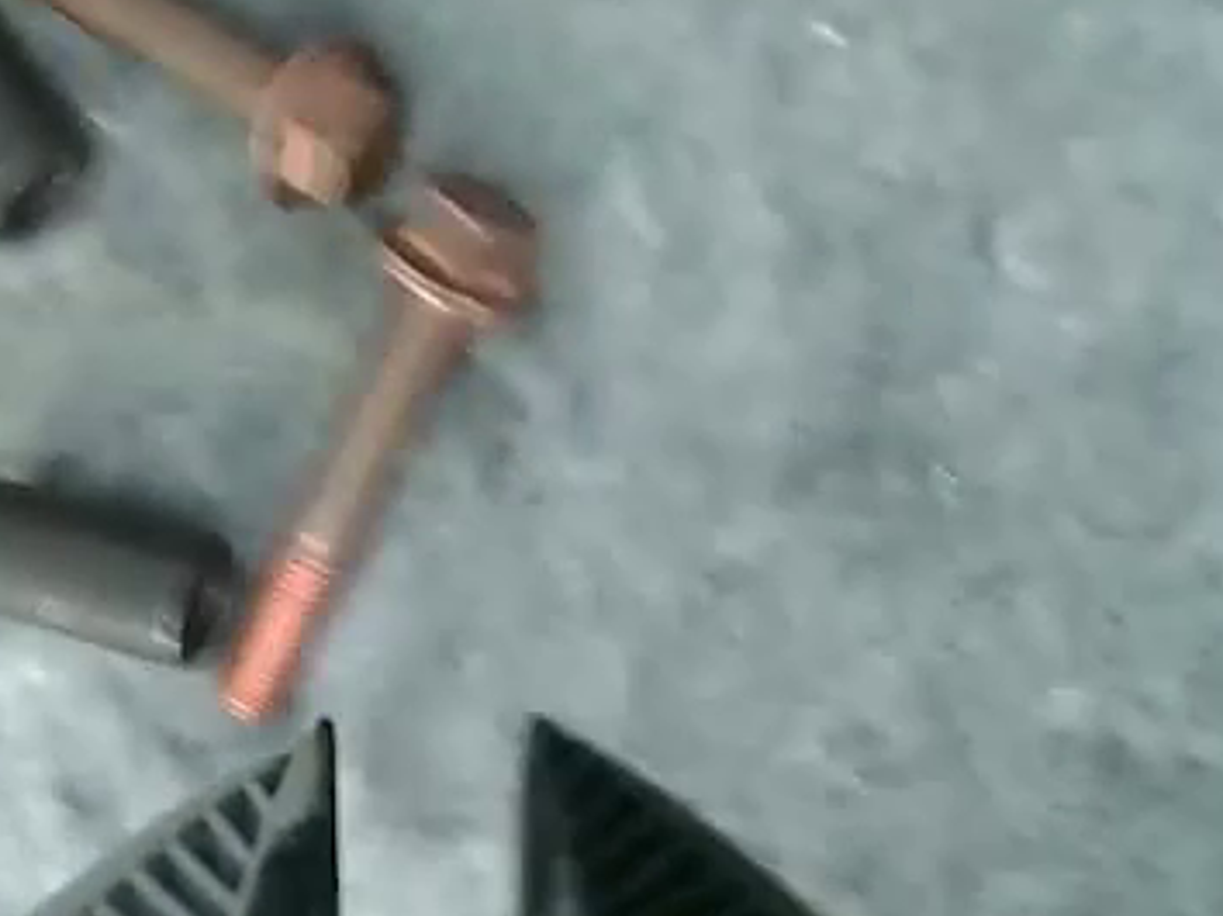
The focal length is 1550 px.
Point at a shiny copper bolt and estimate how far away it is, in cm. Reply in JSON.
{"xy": [468, 247], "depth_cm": 17.5}
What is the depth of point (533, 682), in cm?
19.3
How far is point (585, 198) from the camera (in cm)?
17.5
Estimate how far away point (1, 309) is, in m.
0.205
